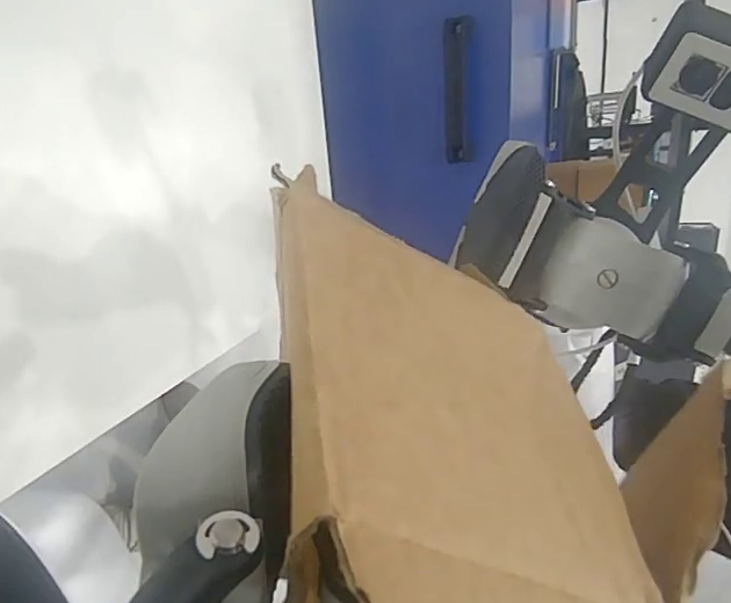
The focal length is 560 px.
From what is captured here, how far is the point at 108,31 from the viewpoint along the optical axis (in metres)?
0.36

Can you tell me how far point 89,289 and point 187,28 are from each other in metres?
0.21

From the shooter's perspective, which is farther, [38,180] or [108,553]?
[108,553]

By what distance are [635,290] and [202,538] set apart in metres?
0.24

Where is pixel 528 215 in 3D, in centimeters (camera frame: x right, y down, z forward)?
(6.3, -3.2, 23.5)

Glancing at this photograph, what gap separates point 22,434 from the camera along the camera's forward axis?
288 mm

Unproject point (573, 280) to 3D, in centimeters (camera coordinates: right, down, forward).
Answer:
(9.2, -0.8, 26.4)

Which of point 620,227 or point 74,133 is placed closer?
point 620,227

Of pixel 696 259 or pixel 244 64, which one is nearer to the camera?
pixel 696 259

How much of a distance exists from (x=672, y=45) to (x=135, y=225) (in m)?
0.31

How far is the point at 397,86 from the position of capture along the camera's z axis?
65.9 cm

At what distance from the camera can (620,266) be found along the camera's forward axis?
0.26 metres

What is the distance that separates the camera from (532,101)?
84.7 centimetres

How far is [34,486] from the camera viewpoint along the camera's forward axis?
65.9cm

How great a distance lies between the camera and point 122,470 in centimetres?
114.5

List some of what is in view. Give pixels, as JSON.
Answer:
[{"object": "carton", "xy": [458, 505]}]

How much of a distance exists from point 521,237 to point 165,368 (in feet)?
0.90

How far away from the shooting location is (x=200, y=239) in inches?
17.45
